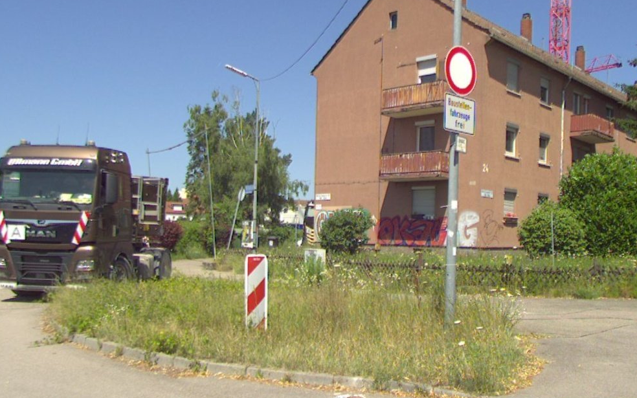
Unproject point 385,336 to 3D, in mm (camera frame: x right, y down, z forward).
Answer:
(741, 1467, 7075)

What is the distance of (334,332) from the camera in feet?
24.0

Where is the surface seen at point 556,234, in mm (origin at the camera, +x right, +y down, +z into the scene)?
(8536, 1237, 23110)

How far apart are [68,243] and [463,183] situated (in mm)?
17198

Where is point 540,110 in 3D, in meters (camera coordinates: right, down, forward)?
(10.43, -3.95, 30.63)

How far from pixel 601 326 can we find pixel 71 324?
7.72 metres

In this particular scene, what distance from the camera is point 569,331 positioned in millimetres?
9144

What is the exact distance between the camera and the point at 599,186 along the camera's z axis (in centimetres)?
2650

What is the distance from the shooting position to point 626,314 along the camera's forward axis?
11184 millimetres

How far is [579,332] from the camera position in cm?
897

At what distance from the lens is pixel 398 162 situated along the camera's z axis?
27344mm

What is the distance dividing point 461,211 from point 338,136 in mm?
7609

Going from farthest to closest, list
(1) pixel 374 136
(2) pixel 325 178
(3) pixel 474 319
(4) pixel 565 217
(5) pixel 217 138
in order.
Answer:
(5) pixel 217 138 → (2) pixel 325 178 → (1) pixel 374 136 → (4) pixel 565 217 → (3) pixel 474 319

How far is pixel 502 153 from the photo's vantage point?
2784 cm

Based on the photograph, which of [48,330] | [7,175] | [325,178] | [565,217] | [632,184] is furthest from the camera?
[325,178]

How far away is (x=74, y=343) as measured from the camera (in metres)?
7.97

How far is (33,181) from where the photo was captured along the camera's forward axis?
1578 centimetres

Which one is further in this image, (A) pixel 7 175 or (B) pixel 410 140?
(B) pixel 410 140

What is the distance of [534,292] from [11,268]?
471 inches

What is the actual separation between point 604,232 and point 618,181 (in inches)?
81.6

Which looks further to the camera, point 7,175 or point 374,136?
point 374,136

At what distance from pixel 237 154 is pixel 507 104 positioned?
28.6 m

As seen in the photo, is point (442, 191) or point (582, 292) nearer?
point (582, 292)
